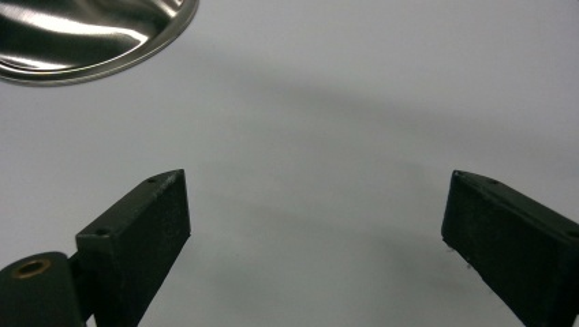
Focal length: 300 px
**Question:** Point [452, 106] vs point [343, 251]: how much deeper into the scene is the first? I need it in cm. Reply in plain English.
**Answer:** Along the depth axis, point [452, 106] lies beyond point [343, 251] by 3.5 centimeters.

**Question:** Determine whether point [245, 265] is positioned at a distance of less than 21 centimeters from the camera. Write 1 for yes and 0 for no.
**Answer:** 1

**Question:** Would you say point [471, 131] sits under 7 centimeters away from the camera? Write 1 for yes and 0 for no.
**Answer:** 0

**Question:** What depth would a depth sensor at the camera report for point [515, 149]? I need it in cm. Reply in plain English.
**Answer:** The distance from the camera to point [515, 149] is 13.7 centimeters.

**Question:** How far is point [515, 224] from where the picture was taken? I need it in cm. Reply in plain English.
**Answer:** Seen from the camera, point [515, 224] lies at a depth of 6.4 centimeters.

**Question:** If I drew a straight line from point [471, 131] to point [452, 106], how long would it be? I need it in cm. Reply in plain English.
**Answer:** Point [471, 131] and point [452, 106] sit about 1.6 centimeters from each other.

